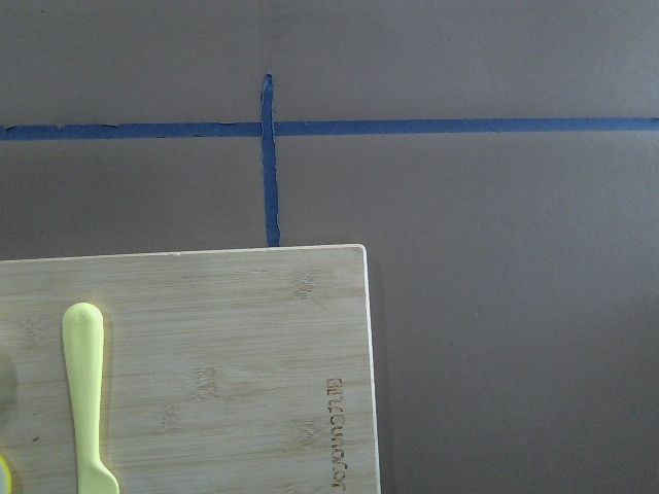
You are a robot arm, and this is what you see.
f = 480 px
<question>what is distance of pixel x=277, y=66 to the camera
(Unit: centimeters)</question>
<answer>approximately 33.4 cm</answer>
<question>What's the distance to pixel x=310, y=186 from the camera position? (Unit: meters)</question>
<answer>approximately 0.332 m</answer>
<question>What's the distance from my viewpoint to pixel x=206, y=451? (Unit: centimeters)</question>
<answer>approximately 29.6 cm</answer>
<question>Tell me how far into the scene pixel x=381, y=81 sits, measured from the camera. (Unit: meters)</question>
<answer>approximately 0.343 m</answer>
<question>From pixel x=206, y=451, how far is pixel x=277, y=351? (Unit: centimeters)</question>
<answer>approximately 7.4 cm</answer>
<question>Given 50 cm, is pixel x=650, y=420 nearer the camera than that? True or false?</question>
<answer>true</answer>
